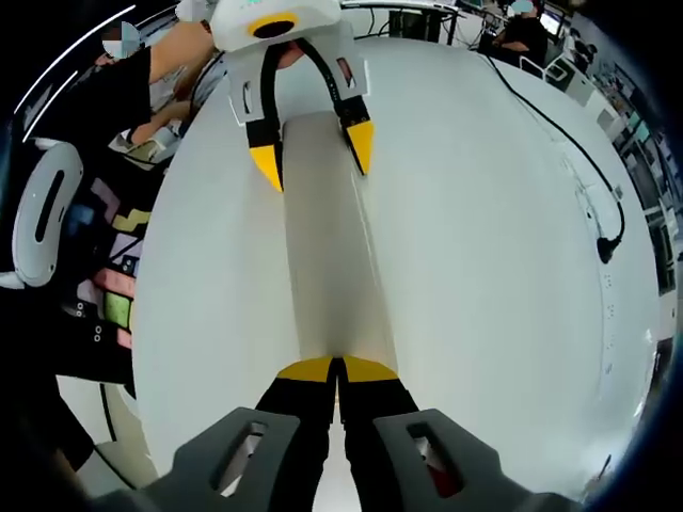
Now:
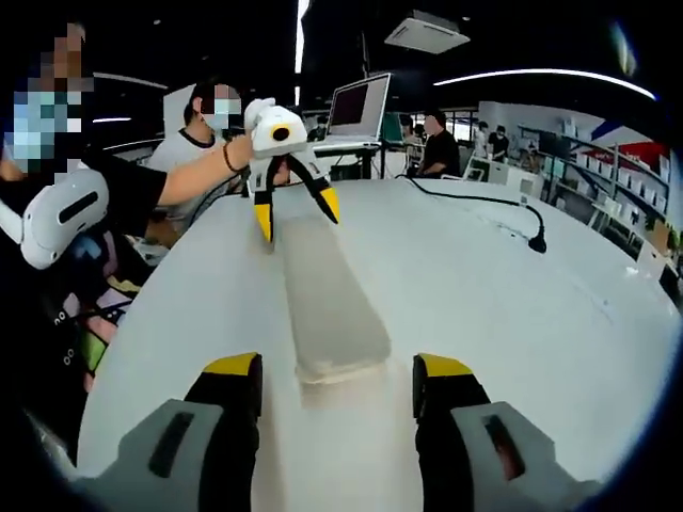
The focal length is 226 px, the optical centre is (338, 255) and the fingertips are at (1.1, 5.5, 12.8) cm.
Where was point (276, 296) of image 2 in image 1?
[280, 266]
